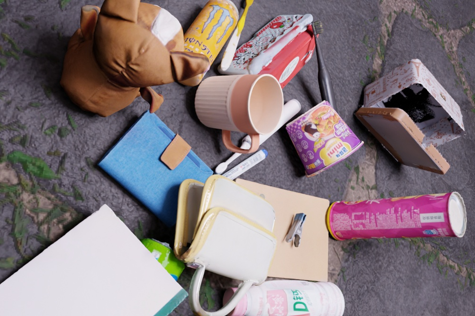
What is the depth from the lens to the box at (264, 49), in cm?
73.3
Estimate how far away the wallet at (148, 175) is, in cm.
59.1
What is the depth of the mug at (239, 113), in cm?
63.4
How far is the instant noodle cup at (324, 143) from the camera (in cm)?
74.0
